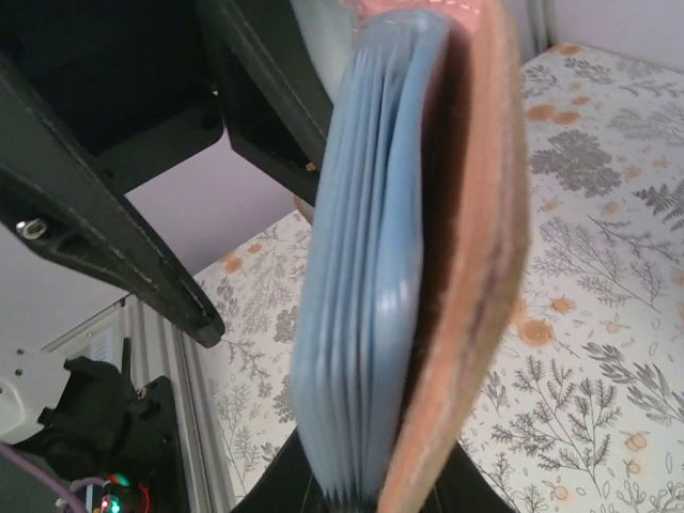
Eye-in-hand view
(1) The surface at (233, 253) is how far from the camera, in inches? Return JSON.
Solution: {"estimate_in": 27.6}
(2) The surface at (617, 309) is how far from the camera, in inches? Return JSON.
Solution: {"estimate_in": 15.6}
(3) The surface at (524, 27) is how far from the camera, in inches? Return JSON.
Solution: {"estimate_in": 28.6}
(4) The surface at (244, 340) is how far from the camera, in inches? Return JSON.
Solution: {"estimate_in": 22.5}
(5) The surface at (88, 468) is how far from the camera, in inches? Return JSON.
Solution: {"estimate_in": 16.2}
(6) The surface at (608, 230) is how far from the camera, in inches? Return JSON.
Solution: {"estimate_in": 17.9}
